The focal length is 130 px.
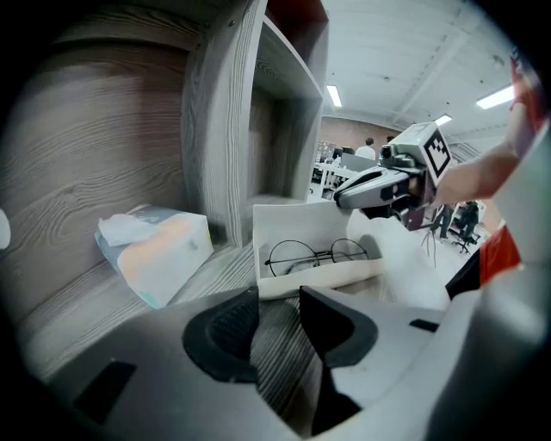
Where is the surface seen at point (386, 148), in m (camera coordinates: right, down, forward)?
(0.171, -0.112, 0.150)

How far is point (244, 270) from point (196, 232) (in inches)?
2.48

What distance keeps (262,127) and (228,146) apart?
0.24 meters

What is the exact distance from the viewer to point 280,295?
0.12 m

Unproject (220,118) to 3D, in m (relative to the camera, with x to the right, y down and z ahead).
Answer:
(-0.055, -0.101, 0.103)

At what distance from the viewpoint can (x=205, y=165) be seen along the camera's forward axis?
0.14 meters

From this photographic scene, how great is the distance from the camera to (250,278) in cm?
12.5

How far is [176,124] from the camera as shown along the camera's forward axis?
0.13 meters

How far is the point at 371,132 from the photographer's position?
3.09 m

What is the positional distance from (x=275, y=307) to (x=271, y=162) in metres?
0.36

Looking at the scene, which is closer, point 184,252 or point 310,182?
point 184,252

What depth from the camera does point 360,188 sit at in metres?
0.15

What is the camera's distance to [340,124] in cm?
339.2

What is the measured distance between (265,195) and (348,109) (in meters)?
4.71

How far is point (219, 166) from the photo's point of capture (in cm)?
12.7

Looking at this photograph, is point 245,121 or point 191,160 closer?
point 245,121

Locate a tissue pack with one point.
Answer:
(156, 251)

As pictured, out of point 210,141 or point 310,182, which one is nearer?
point 210,141
